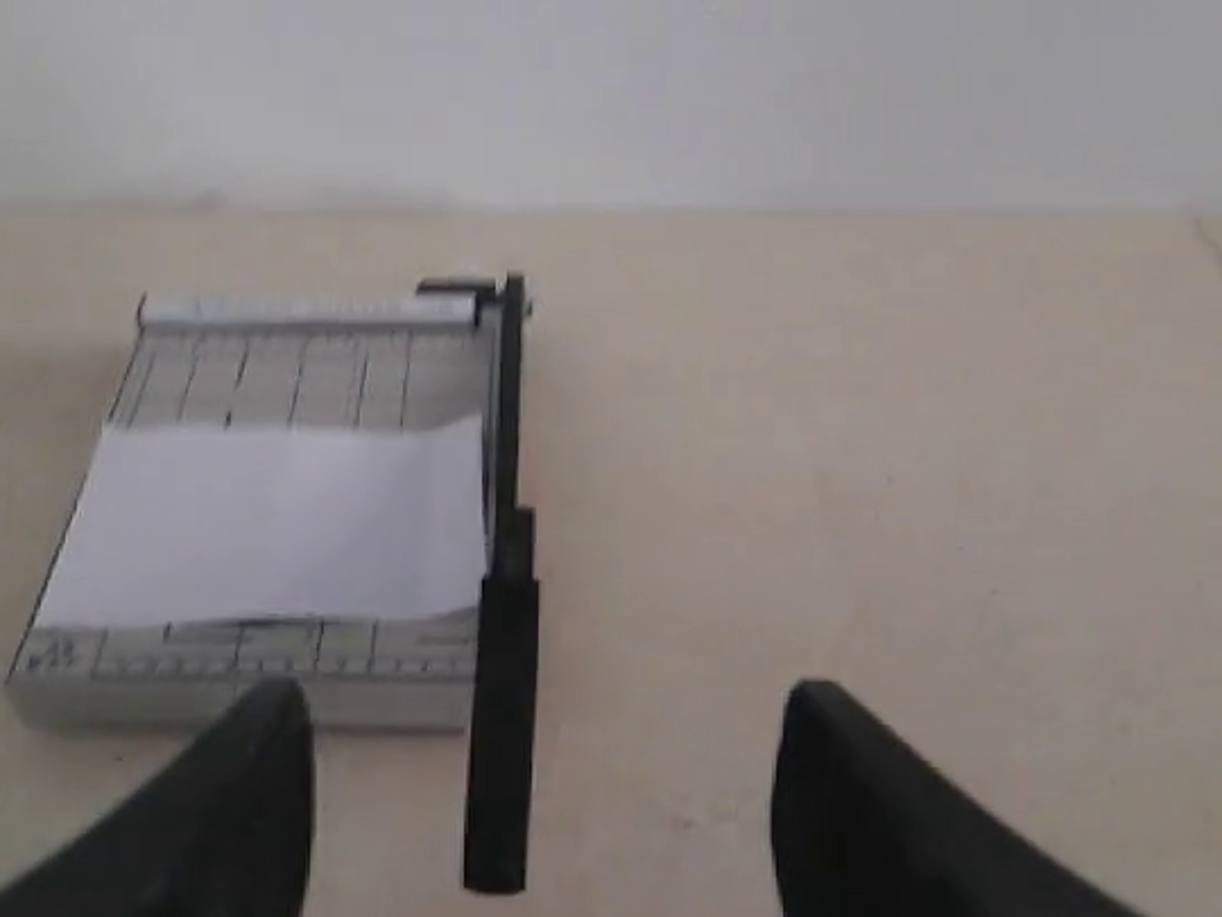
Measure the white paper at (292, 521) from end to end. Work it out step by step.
Actual span ≈ 16.8 cm
Edges: (68, 529), (482, 516)
Span in pixels = √((482 - 68)² + (529 - 516)²) = 414 px
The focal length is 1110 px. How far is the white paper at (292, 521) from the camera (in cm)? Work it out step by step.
Distance from the camera = focal length · actual span / span in pixels = 1110 · 16.8 / 414 = 45.0 cm
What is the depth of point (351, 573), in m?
0.440
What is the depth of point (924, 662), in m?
0.454
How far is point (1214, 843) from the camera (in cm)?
40.4
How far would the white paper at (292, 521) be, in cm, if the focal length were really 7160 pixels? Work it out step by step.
Distance from the camera = focal length · actual span / span in pixels = 7160 · 16.8 / 414 = 290.6 cm
